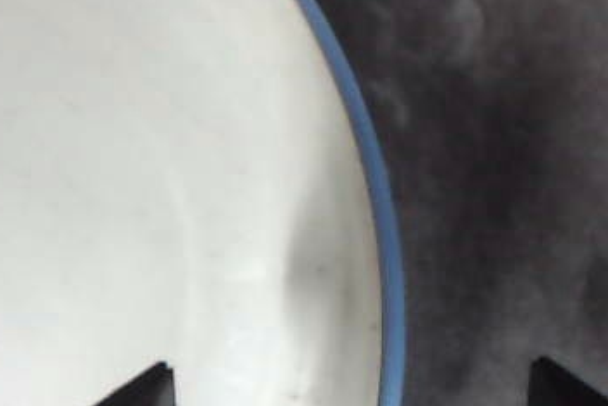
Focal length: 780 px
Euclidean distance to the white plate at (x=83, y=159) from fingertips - 0.08 m
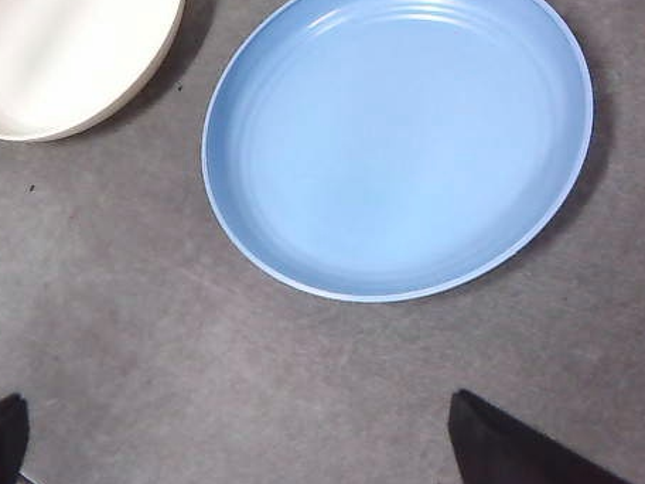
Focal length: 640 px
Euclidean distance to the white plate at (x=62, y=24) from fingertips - 0.42 m
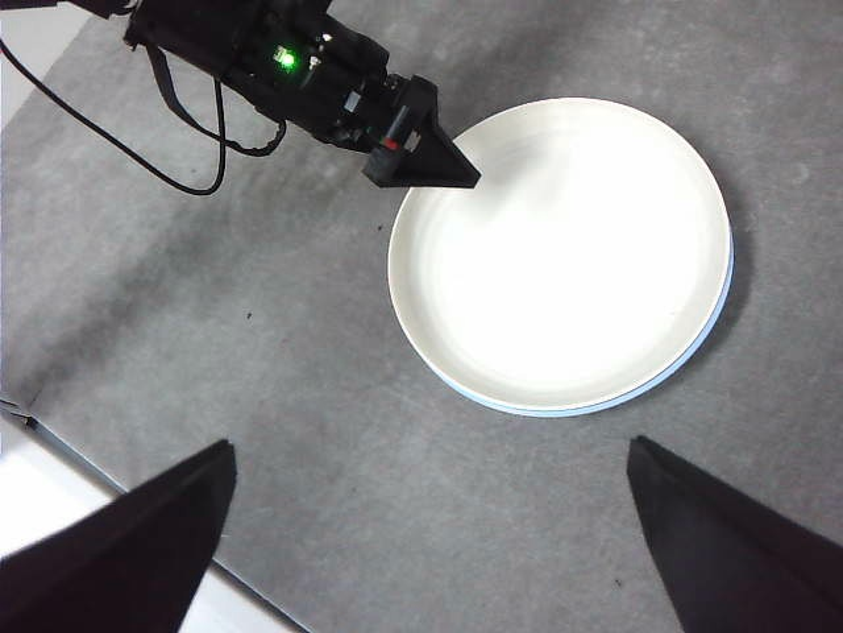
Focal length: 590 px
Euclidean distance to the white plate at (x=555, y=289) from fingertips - 0.27 m
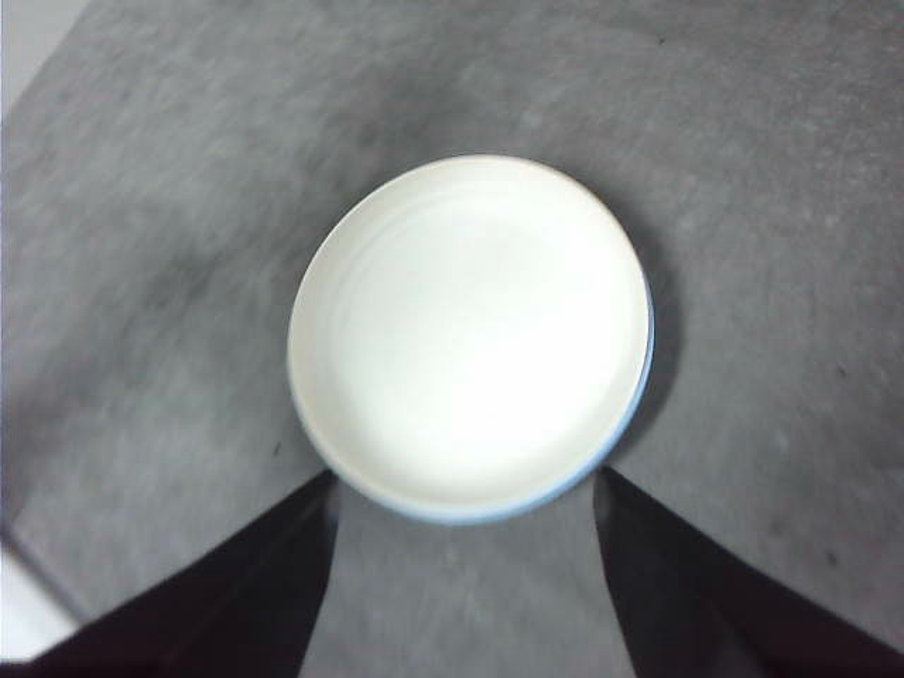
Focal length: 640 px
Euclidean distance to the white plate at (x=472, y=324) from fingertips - 0.25 m
